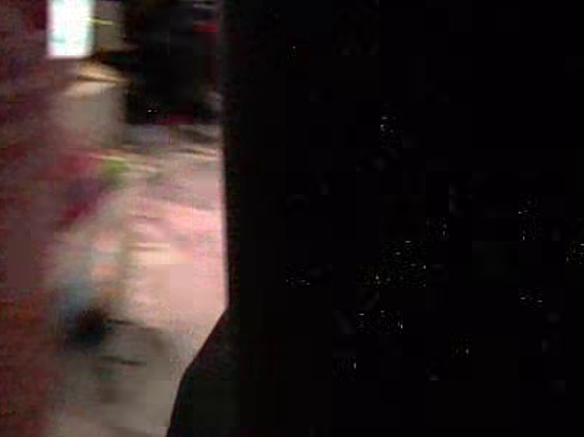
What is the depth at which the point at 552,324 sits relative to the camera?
67 millimetres

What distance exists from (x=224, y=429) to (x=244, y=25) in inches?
1.91

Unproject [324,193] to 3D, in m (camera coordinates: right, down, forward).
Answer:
(0.003, -0.003, 0.062)

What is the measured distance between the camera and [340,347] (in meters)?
0.065

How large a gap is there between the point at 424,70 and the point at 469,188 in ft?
0.042

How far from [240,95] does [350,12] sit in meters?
0.014

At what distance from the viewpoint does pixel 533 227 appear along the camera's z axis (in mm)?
62

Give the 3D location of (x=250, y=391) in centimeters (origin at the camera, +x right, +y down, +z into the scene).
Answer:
(-0.5, 2.0, 6.8)

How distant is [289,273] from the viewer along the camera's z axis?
0.065 m

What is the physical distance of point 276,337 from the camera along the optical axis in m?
0.066

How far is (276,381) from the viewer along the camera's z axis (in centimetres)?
6.7

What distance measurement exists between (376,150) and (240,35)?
0.058 feet

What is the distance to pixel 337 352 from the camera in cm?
6.6

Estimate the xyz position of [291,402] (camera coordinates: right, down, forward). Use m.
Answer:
(0.000, 0.021, 0.068)

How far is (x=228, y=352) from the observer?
66 millimetres

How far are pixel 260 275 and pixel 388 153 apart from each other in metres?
0.019

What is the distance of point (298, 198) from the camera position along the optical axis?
0.202 ft
